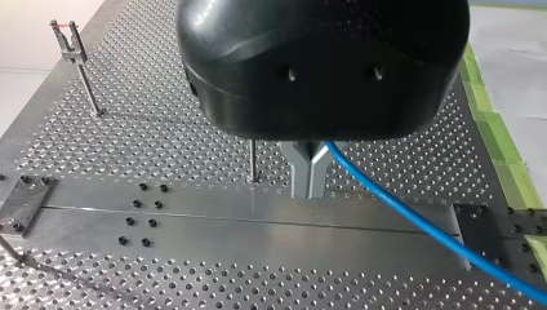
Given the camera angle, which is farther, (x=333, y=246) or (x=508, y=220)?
(x=508, y=220)

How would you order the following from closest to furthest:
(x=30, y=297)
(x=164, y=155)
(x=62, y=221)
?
(x=30, y=297), (x=62, y=221), (x=164, y=155)

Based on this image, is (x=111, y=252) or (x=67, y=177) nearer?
(x=111, y=252)

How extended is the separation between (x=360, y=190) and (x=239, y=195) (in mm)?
180

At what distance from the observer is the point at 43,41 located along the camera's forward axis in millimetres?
1713

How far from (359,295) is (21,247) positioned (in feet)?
1.42

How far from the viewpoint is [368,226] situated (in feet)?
1.77

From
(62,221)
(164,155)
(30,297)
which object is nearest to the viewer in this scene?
(30,297)

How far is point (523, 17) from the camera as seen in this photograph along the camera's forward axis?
37.86 inches

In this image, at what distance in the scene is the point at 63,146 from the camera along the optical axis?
62.6 centimetres

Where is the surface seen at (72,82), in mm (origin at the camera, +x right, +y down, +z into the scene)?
(-380, -152, 735)

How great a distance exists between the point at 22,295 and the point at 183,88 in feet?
1.37

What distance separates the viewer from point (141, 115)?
0.68 metres

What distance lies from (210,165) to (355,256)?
25.4 cm

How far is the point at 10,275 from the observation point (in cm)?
48.0

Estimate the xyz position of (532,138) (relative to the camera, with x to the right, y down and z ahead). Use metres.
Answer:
(0.432, -0.042, 0.666)

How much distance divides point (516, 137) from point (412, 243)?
306 mm

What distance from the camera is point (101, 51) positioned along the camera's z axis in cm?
80.4

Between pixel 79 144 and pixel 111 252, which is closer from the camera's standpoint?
pixel 111 252

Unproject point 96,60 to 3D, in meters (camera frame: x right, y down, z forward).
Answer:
(-0.359, -0.205, 0.783)

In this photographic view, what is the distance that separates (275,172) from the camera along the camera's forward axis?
60.2cm

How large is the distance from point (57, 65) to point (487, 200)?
0.80 metres

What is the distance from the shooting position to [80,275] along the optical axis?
1.584 ft
